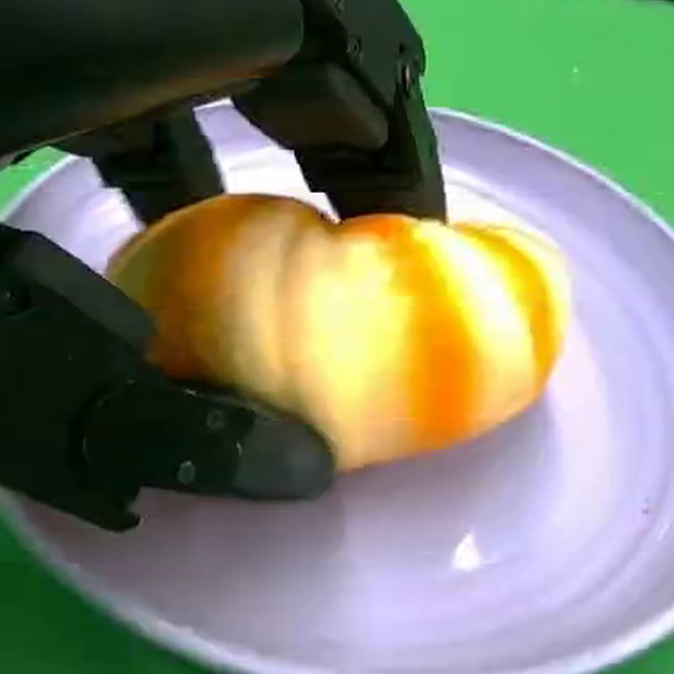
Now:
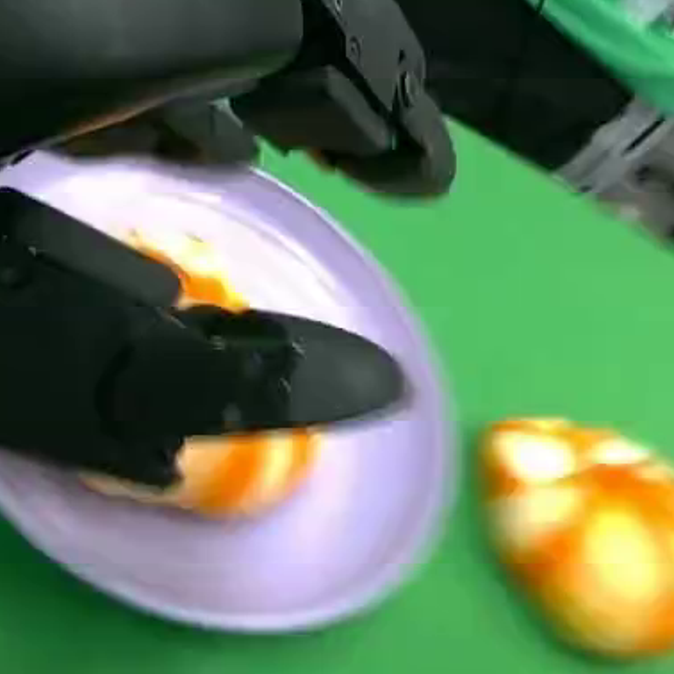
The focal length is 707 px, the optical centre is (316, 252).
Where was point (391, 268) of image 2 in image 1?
[571, 155]
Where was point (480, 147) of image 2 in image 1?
[634, 9]
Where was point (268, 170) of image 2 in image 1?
hidden
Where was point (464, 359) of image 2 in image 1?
out of view
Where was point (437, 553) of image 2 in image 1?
out of view
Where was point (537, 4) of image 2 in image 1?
out of view
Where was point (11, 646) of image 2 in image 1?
out of view
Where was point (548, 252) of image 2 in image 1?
out of view
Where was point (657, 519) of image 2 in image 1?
out of view
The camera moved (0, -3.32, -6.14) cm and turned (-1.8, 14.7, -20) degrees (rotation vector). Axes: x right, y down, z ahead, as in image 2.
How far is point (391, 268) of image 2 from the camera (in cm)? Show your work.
In image 1: (571, 155)
Lens distortion: small
Without the rotation = (571, 155) rotated by (1.8, -14.7, 20) degrees = (403, 197)
Disparity in y = 197 - 268 = -71 px
Pixels from centre = 197 - 252 = -55 px
Depth = (focal length · move down - pixels from centre · move ahead) / disparity = (707 · (-3.32) - (-55) · (-6.14)) / (-71) = (-2347.24 - 337.7) / (-71) = -2684.94 / (-71) = 37.8 cm
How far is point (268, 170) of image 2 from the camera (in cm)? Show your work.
In image 1: hidden, so can't triangulate
Estimated depth ≈ 37.5 cm
